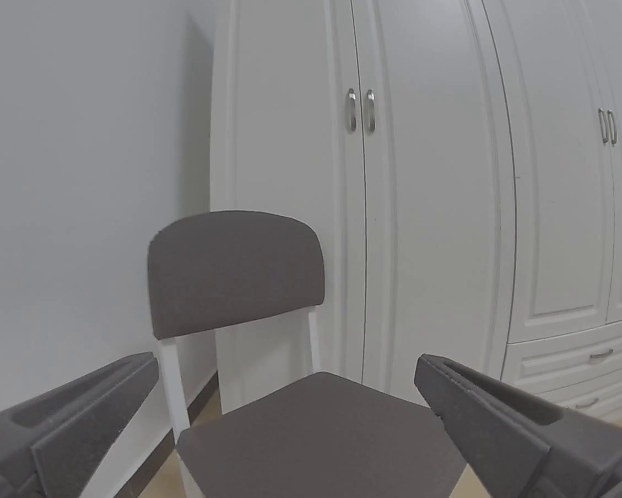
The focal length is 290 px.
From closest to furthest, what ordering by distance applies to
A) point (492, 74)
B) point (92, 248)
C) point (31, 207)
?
point (31, 207) → point (92, 248) → point (492, 74)

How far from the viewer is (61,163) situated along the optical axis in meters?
0.44

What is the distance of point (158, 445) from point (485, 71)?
144.0 cm

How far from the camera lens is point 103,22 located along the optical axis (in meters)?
0.47

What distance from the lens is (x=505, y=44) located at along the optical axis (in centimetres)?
59.4

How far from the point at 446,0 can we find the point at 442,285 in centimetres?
79.0

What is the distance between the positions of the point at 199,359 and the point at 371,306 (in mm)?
728

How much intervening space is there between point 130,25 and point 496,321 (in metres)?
1.31

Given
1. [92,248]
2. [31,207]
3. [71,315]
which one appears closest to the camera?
[31,207]

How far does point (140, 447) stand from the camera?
652mm

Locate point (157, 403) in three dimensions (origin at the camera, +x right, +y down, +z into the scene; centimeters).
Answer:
(-46.7, 49.8, 77.1)

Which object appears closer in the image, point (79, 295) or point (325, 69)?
point (79, 295)

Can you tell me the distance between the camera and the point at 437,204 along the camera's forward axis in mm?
667

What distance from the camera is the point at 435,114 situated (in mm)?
640

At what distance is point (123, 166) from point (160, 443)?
0.85 meters

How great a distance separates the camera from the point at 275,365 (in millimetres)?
744

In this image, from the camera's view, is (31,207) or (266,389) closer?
(31,207)

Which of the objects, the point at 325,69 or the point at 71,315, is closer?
the point at 71,315

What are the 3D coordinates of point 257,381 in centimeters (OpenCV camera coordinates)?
(-14.2, 36.9, 75.3)

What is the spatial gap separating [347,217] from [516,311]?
52.9 cm

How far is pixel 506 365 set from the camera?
0.70 meters

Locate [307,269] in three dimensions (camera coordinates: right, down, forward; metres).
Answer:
(-0.008, 0.046, 0.623)

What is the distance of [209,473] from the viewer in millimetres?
338
